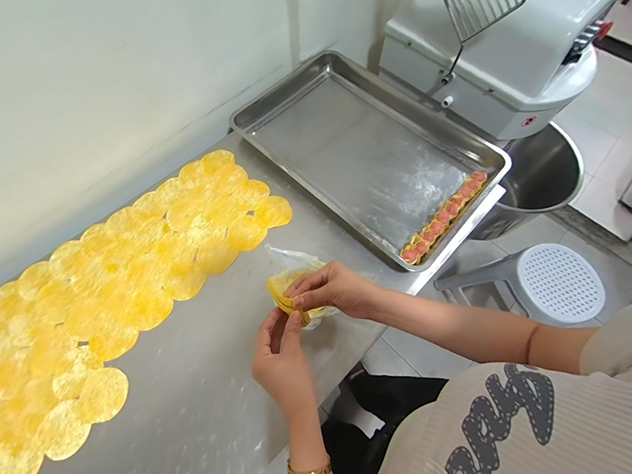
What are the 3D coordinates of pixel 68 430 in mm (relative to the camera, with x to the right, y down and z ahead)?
(-416, 324, 462)

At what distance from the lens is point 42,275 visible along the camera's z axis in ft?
1.867

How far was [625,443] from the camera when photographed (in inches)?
5.92

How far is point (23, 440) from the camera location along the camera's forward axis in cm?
45.5

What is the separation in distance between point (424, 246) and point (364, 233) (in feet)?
0.416

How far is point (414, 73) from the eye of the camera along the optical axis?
84.2cm

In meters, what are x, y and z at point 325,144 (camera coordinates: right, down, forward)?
(0.025, -0.251, 0.742)

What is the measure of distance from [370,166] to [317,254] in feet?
0.881

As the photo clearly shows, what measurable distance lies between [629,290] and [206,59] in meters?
1.953

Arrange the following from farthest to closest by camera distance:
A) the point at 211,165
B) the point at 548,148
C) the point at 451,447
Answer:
1. the point at 548,148
2. the point at 211,165
3. the point at 451,447

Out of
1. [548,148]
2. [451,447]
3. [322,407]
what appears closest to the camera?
[451,447]

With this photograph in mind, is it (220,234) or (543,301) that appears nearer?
(220,234)

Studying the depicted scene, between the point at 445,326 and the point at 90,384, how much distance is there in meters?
0.602

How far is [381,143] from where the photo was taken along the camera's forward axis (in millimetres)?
707

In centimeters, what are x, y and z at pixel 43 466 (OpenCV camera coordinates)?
(-44.2, 37.3, 44.6)

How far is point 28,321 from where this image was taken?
52.7 centimetres

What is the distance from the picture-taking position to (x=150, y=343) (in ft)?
1.688

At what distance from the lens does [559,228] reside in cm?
148.6

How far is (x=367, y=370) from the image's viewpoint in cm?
120.4

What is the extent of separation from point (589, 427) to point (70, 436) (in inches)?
26.75

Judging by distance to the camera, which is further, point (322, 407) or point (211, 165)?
point (322, 407)

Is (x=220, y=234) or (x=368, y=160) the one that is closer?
(x=220, y=234)

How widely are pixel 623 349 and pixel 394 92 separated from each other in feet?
2.327
